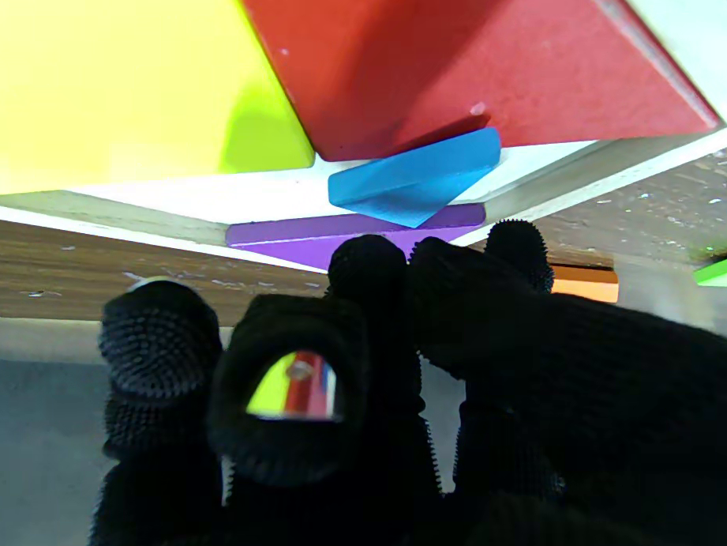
How much distance separates the camera from the surface at (x=54, y=326)?
Answer: 0.323m.
depth from camera for the surface at (x=208, y=22)
Answer: 0.066m.
What's the 3D distance the yellow triangle at (x=108, y=84) to the red triangle at (x=464, y=62)?
Answer: 0.064m.
How far from the camera would you say the red triangle at (x=464, y=62) is?
Answer: 0.076m.
what is distance of the yellow triangle at (x=108, y=84) to the camera
Answer: 0.076m.
Quick one: depth of the surface at (x=493, y=216)?
Answer: 0.157m.
